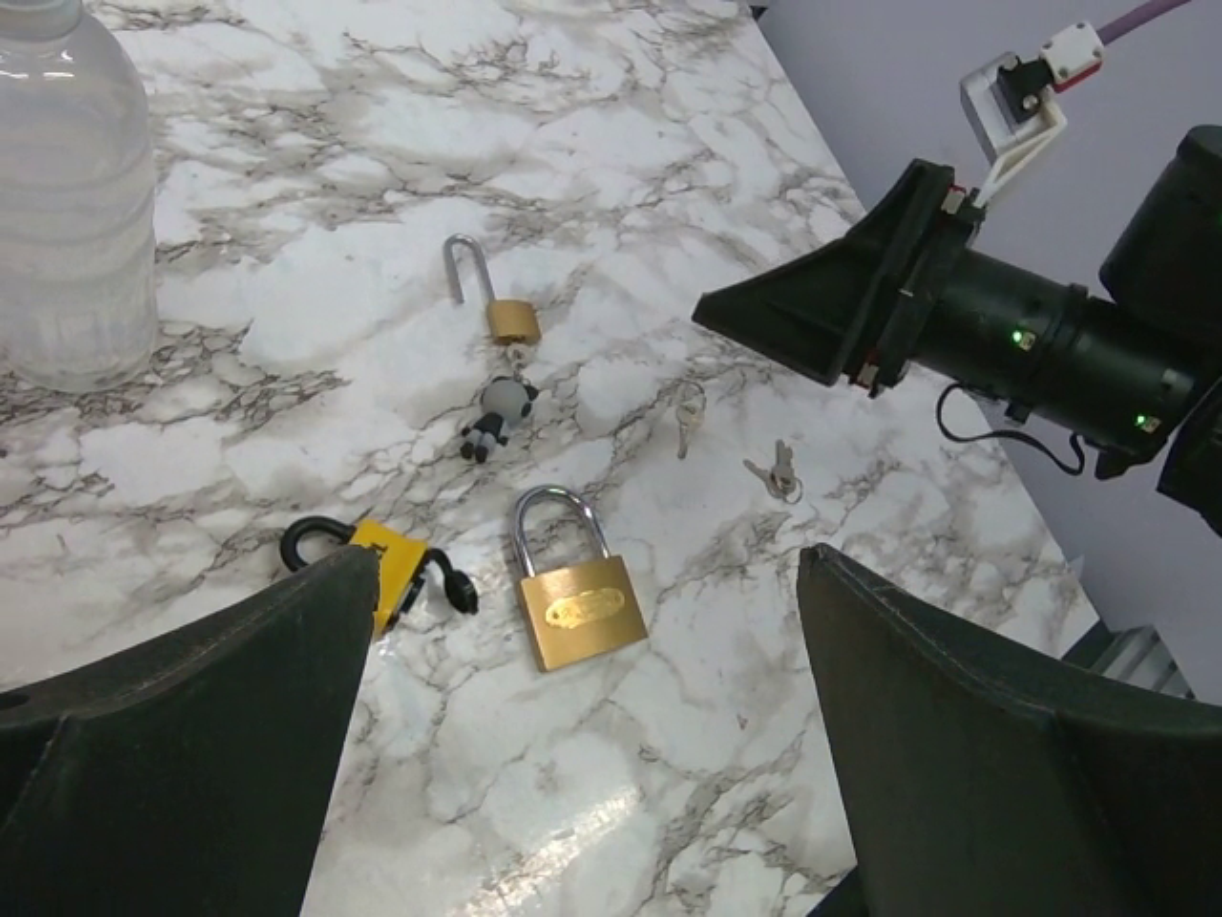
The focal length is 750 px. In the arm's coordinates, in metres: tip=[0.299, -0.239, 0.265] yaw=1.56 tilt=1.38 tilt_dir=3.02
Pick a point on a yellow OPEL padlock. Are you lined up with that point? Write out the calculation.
Yellow OPEL padlock: at (405, 558)
Where the gripper would land if lowered vertically: (345, 725)
Error right in the image ≈ 0.011 m
Error up in the image ≈ 0.074 m
Image right, in the arm's axes = (cos(yaw), sin(yaw)) = (cos(1.56), sin(1.56)) = (0.011, 1.000)
Image up, in the arm's axes = (-sin(yaw), cos(yaw)) = (-1.000, 0.011)
Move = error right × image right + error up × image up = 0.011 × (0.011, 1.000) + 0.074 × (-1.000, 0.011) = (-0.074, 0.012) m
Target = tip + move = (0.299, -0.239) + (-0.074, 0.012) = (0.225, -0.227) m
Distance to move = √((-0.074)² + 0.012²) = 0.075 m
Lined up (within 0.02 m)? 0.075 ≥ 0.02, so no
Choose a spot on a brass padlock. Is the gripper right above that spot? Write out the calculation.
Brass padlock: at (583, 612)
Where the gripper would land if lowered vertically: (345, 725)
Error right in the image ≈ 0.112 m
Error up in the image ≈ 0.064 m
Image right, in the arm's axes = (cos(yaw), sin(yaw)) = (cos(1.56), sin(1.56)) = (0.011, 1.000)
Image up, in the arm's axes = (-sin(yaw), cos(yaw)) = (-1.000, 0.011)
Move = error right × image right + error up × image up = 0.112 × (0.011, 1.000) + 0.064 × (-1.000, 0.011) = (-0.063, 0.113) m
Target = tip + move = (0.299, -0.239) + (-0.063, 0.113) = (0.236, -0.126) m
Distance to move = √((-0.063)² + 0.113²) = 0.129 m
Lined up (within 0.02 m)? 0.129 ≥ 0.02, so no
